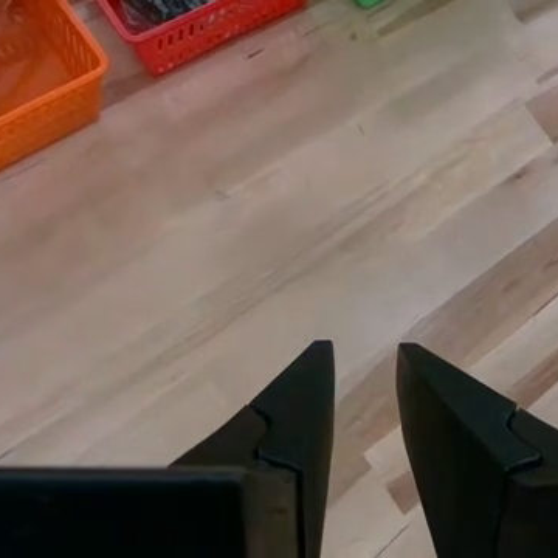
Query: To hide the part of the orange bin at x=37, y=103, which half of the photo should you cover, the left or right?
A: left
B: right
Result: A
Query: Which border of the image, right or left, is nearer to the orange bin at x=37, y=103?
A: right
B: left
Result: B
